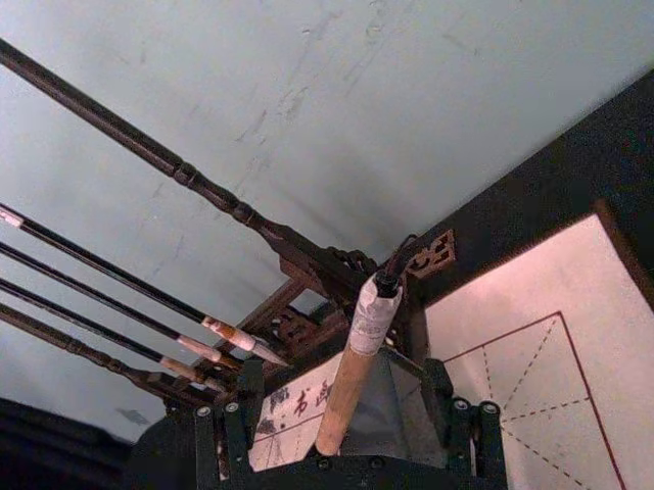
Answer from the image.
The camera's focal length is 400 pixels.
The picture puts the spot at pixel (190, 271) at a depth of 48 centimeters.
The camera is separated from the spot at pixel (522, 42) by 27 centimeters.
A straight line from the spot at pixel (503, 230) to the spot at pixel (496, 426) would be 19 centimeters long.
